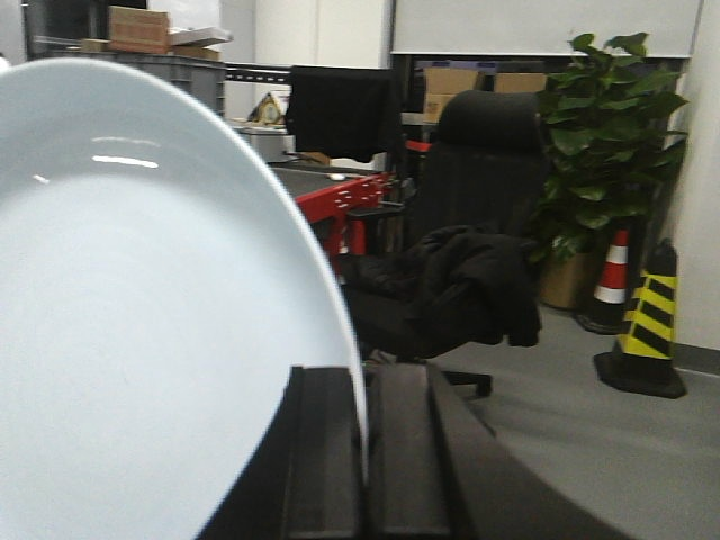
Is the camera more than 3 metres away from point [672, 257]? (yes/no)
=> no
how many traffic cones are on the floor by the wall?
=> Two cones
In three-dimensional space, how far apart are the large white plate located at [145, 326] and point [620, 294]?
=> approx. 2.78 metres
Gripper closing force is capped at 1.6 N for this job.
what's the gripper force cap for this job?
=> The cap is 1.6 N.
Which is closer to the camera if you compare the large white plate located at [145, 326] and point [288, 431]?
=> point [288, 431]
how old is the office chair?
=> Can't tell the chair's age from a photo.
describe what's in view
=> A big white round dish-like object fills the left side up close, with a black office chair with dark clothing on it, a red-framed table, a leafy potted plant and safety cones in the room behind.
